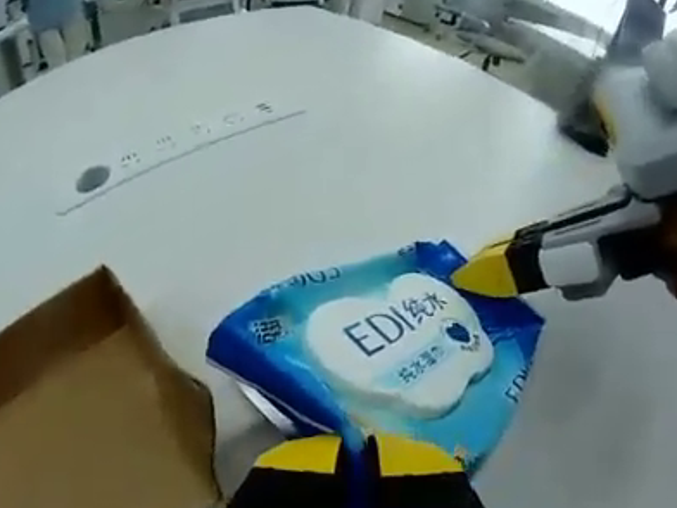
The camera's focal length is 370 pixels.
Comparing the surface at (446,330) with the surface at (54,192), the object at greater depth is the surface at (54,192).
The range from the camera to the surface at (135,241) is 26 centimetres.
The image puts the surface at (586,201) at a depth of 36 centimetres.
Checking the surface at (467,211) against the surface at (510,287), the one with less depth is the surface at (510,287).
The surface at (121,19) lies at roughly 187 centimetres from the camera.
